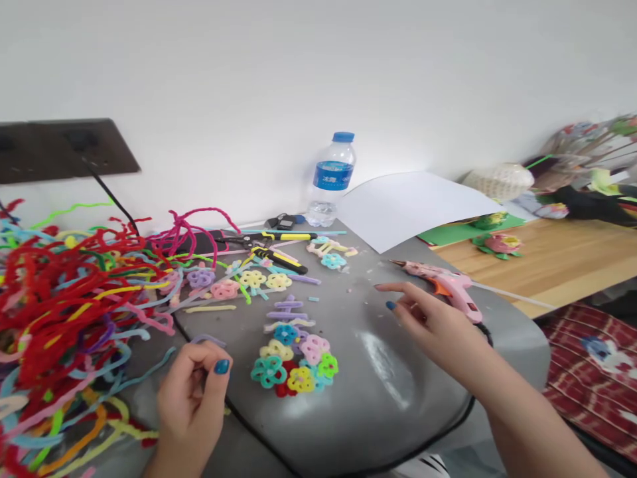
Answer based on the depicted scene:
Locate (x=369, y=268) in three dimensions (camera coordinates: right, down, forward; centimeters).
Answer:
(8.4, 6.7, 39.2)

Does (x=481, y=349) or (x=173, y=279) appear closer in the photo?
(x=481, y=349)

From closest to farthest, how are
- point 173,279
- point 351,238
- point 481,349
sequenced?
point 481,349 → point 173,279 → point 351,238

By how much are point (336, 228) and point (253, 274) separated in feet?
0.771

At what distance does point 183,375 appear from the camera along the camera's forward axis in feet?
0.503

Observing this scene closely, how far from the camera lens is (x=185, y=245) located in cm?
48.1

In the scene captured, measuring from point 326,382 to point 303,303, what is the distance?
11.4cm

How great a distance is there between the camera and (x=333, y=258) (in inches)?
14.61

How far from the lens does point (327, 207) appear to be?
48.5cm

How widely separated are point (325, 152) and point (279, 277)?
0.959ft

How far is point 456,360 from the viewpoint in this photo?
0.218 m

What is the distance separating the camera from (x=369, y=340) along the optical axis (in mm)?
294

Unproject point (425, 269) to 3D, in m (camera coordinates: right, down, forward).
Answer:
(0.166, 0.065, 0.386)

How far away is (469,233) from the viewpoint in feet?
1.802

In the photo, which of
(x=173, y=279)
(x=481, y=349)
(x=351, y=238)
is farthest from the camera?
(x=351, y=238)

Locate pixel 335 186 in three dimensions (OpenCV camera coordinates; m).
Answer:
(0.026, -0.124, 0.383)

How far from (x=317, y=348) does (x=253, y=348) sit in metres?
0.081

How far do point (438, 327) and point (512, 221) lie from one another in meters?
0.512

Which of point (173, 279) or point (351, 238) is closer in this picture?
point (173, 279)

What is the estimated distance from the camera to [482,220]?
1.768 feet

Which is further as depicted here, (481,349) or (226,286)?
(226,286)

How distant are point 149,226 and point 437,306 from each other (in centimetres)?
47.6

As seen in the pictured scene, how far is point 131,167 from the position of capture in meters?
0.244
